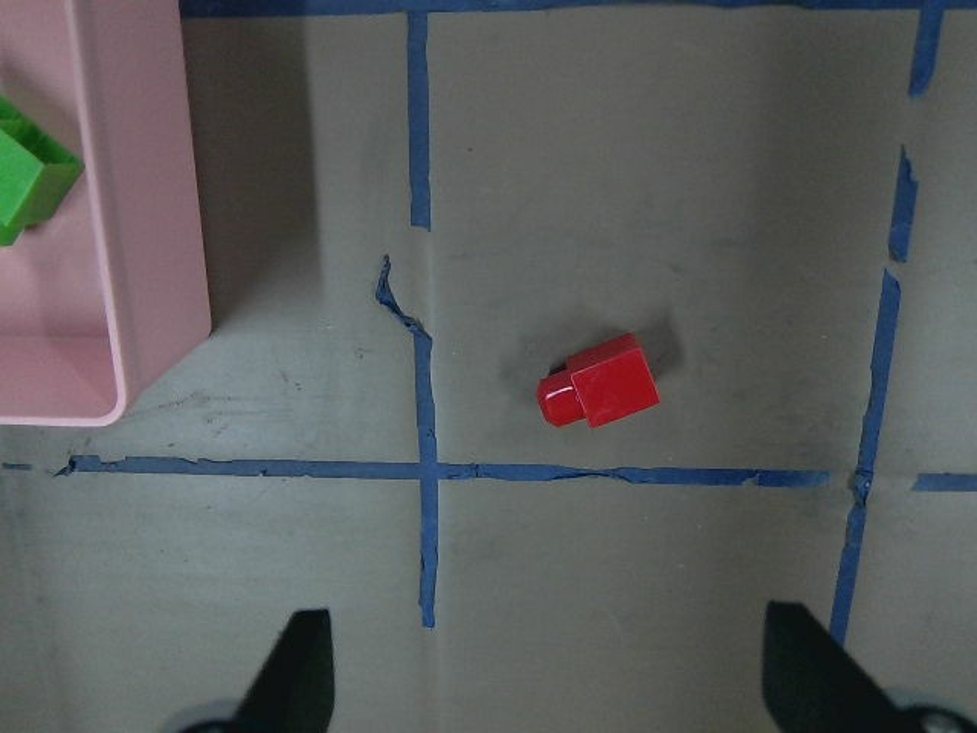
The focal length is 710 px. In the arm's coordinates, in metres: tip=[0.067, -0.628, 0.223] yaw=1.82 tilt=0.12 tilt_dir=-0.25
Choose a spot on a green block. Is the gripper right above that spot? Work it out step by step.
Green block: pixel (38, 171)
Spot straight below the gripper: (537, 395)
Error right in the image ≈ -0.232 m
Error up in the image ≈ 0.114 m
Image right, in the arm's axes = (cos(yaw), sin(yaw)) = (cos(1.82), sin(1.82)) = (-0.247, 0.969)
Image up, in the arm's axes = (-sin(yaw), cos(yaw)) = (-0.969, -0.247)
Move = error right · image right + error up · image up = -0.232 · (-0.247, 0.969) + 0.114 · (-0.969, -0.247) = (-0.053, -0.253) m
New position = tip + move = (0.067, -0.628) + (-0.053, -0.253) = (0.014, -0.881) m
Distance to move = √((-0.053)² + (-0.253)²) = 0.258 m
Lined up (within 0.02 m)? 0.258 ≥ 0.02, so no
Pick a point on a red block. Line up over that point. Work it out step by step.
Red block: pixel (605, 385)
Spot straight below the gripper: (537, 395)
Error right in the image ≈ 0.033 m
Error up in the image ≈ 0.007 m
Image right, in the arm's axes = (cos(yaw), sin(yaw)) = (cos(1.82), sin(1.82)) = (-0.247, 0.969)
Image up, in the arm's axes = (-sin(yaw), cos(yaw)) = (-0.969, -0.247)
Move = error right · image right + error up · image up = 0.033 · (-0.247, 0.969) + 0.007 · (-0.969, -0.247) = (-0.015, 0.030) m
New position = tip + move = (0.067, -0.628) + (-0.015, 0.030) = (0.052, -0.598) m
Distance to move = √((-0.015)² + 0.030²) = 0.034 m
Lined up before the move (within 0.02 m)? 0.034 ≥ 0.02, so no
